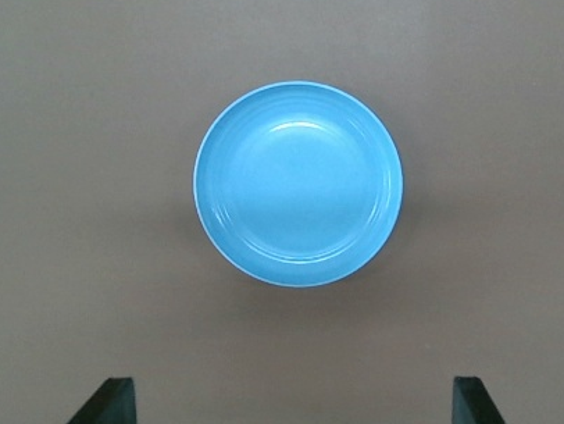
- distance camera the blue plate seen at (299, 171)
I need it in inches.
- 20.8 inches
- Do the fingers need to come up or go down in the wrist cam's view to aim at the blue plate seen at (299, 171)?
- Up
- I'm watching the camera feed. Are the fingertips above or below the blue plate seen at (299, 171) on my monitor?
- Below
